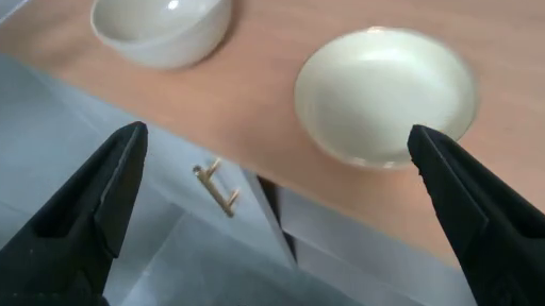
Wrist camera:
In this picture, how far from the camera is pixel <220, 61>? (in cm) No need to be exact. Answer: approximately 38 centimetres
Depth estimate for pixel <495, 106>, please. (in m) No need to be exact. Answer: approximately 0.30 metres
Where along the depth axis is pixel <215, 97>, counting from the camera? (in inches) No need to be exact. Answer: approximately 14 inches
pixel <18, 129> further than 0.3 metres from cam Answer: yes
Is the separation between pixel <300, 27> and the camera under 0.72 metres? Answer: yes
